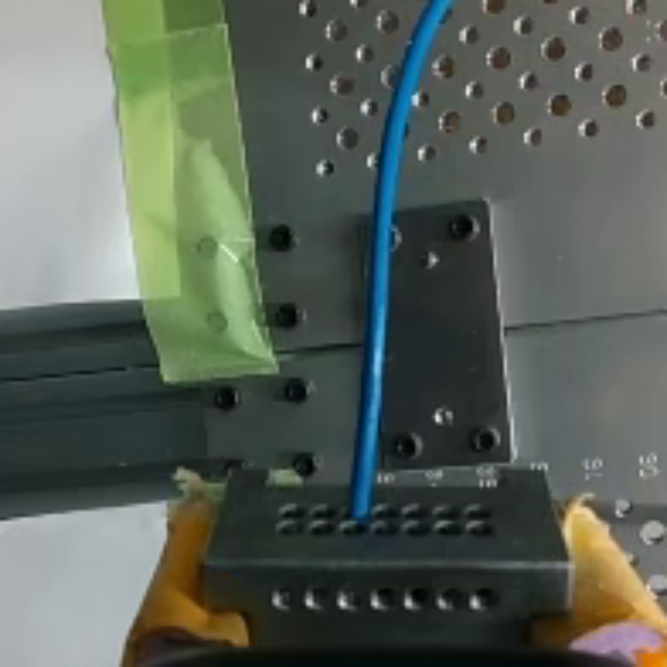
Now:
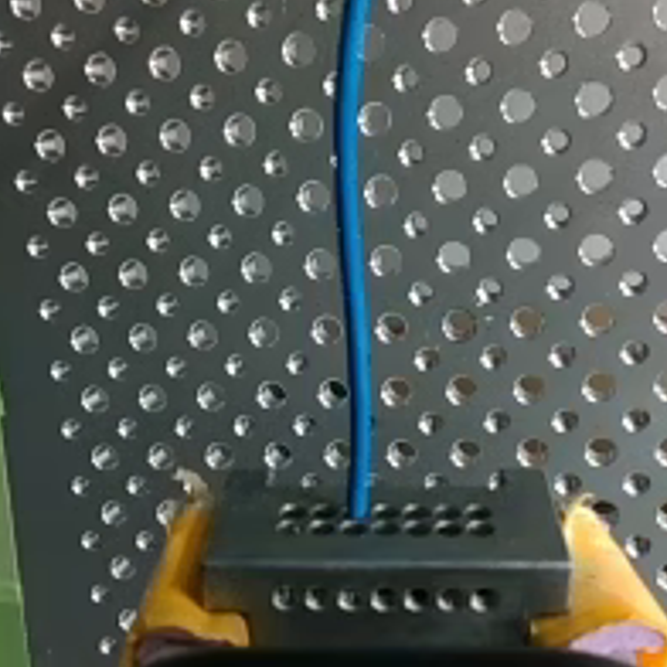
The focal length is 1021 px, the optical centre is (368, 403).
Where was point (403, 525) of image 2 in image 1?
on the gripper
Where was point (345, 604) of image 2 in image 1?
moved
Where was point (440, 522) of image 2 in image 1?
on the gripper
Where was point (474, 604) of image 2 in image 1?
moved
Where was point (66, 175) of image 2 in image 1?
out of view
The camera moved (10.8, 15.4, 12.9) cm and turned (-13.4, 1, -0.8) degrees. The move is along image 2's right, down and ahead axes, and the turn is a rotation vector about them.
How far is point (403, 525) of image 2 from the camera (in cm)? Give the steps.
Match in image 1: it moves with the camera, so can't triangulate
Estimated depth ≈ 12.0 cm
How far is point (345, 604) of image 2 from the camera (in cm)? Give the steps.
Match in image 1: it moved, so can't triangulate
Estimated depth ≈ 11.5 cm
